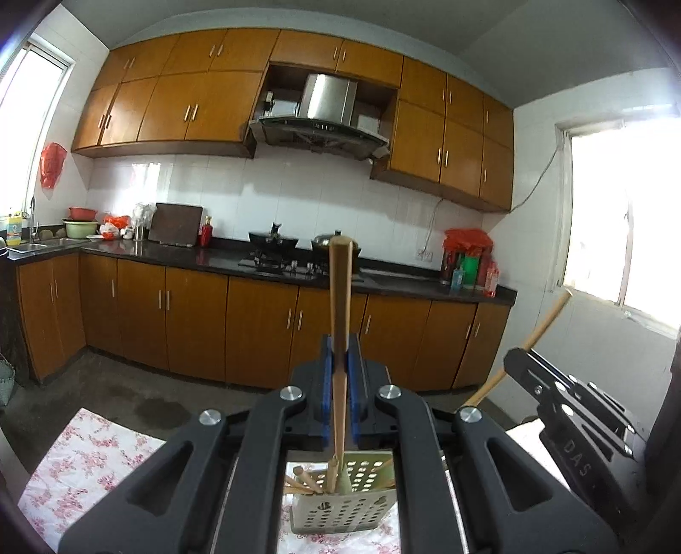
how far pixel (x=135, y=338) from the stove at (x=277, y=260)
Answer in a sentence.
The stove at (x=277, y=260) lies at a distance from pixel (x=135, y=338) of about 1.031 m.
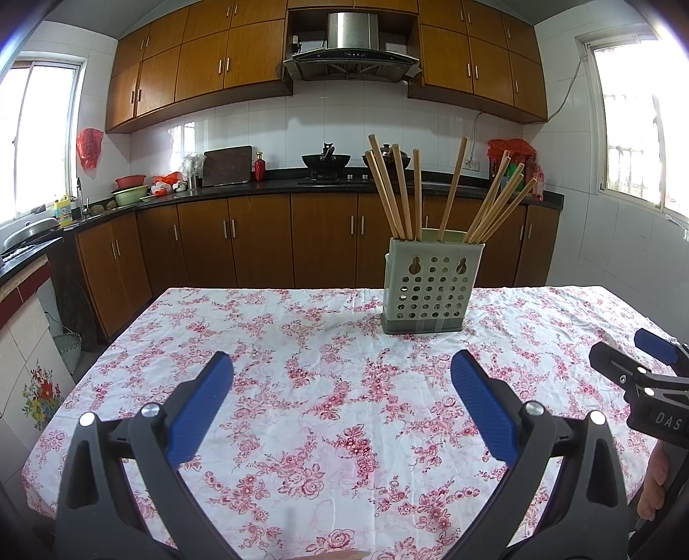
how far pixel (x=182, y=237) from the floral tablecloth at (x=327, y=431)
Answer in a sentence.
The floral tablecloth at (x=327, y=431) lies at a distance from pixel (x=182, y=237) of about 1.624 m.
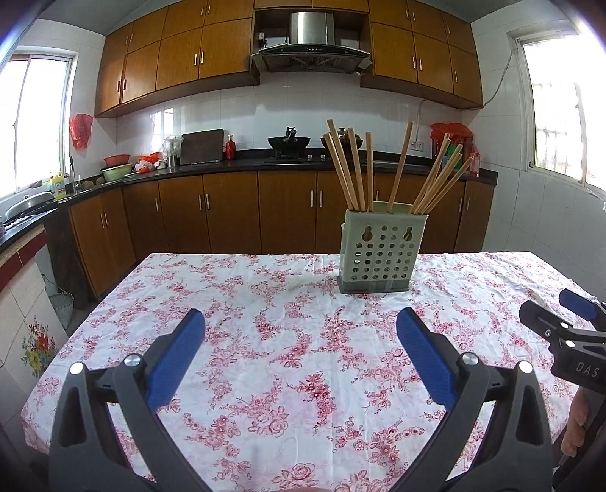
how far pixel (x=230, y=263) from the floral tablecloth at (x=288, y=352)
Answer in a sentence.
The floral tablecloth at (x=288, y=352) lies at a distance from pixel (x=230, y=263) of about 0.257 m.
